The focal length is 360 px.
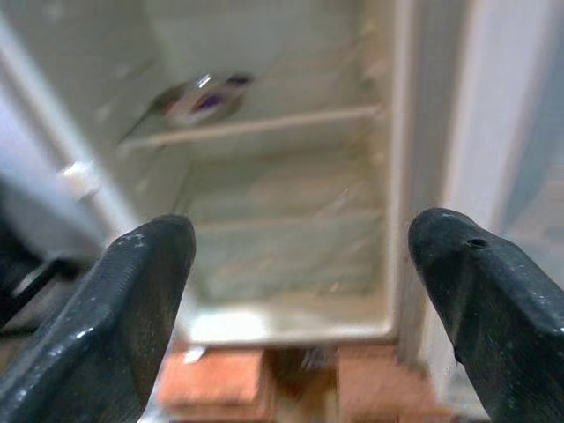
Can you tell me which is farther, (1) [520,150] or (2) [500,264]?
(1) [520,150]

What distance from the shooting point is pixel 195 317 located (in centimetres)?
73.1

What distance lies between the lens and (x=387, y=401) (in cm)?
62.6

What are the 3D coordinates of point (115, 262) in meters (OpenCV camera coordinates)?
(-0.032, 0.010, 0.067)

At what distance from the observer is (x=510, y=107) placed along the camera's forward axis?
24.2 cm

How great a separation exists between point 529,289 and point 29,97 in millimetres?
515

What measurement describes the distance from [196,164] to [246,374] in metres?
0.448

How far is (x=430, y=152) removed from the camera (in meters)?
0.363

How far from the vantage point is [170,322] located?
8.4 centimetres

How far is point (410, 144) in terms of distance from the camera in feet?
1.228

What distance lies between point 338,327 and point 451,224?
2.080ft

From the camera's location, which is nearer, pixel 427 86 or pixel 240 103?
pixel 427 86

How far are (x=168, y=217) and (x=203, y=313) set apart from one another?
69.9 centimetres

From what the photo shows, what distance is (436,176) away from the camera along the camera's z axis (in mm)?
376

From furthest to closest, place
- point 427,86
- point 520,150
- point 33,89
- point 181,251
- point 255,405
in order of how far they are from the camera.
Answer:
point 255,405
point 33,89
point 427,86
point 520,150
point 181,251

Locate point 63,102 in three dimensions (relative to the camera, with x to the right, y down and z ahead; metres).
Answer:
(-0.273, -0.131, 0.436)

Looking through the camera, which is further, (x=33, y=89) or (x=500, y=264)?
(x=33, y=89)

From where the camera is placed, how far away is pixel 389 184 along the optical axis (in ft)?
1.573

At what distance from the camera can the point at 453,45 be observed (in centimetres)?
28.8

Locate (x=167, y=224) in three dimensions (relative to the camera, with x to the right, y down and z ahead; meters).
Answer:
(-0.029, 0.003, 0.087)

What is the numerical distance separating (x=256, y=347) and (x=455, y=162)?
0.554 meters

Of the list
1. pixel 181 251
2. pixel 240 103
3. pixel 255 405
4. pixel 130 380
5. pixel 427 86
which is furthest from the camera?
pixel 255 405

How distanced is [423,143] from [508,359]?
32.6 centimetres
